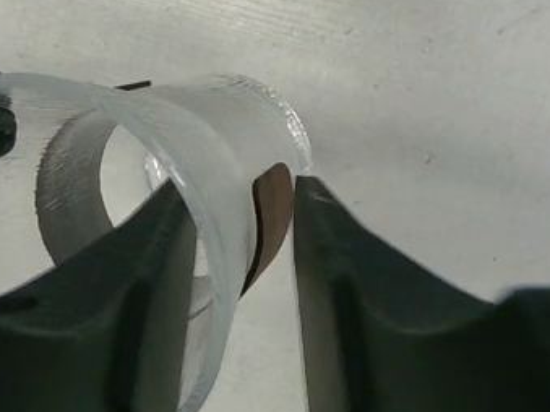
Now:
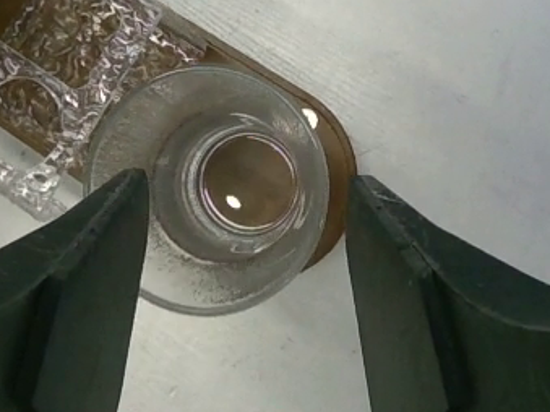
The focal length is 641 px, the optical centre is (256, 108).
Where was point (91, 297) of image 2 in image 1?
on the gripper
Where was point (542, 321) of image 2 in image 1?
on the gripper
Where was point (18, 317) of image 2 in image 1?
on the gripper
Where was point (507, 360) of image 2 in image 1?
on the gripper
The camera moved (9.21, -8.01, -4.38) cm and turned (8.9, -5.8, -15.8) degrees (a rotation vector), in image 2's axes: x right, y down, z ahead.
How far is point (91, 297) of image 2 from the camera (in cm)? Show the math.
Match in image 1: it moves with the camera, so can't triangulate
Depth ≈ 9.9 cm
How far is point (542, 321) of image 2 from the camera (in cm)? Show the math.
Match in image 1: it moves with the camera, so can't triangulate
Depth ≈ 6.5 cm
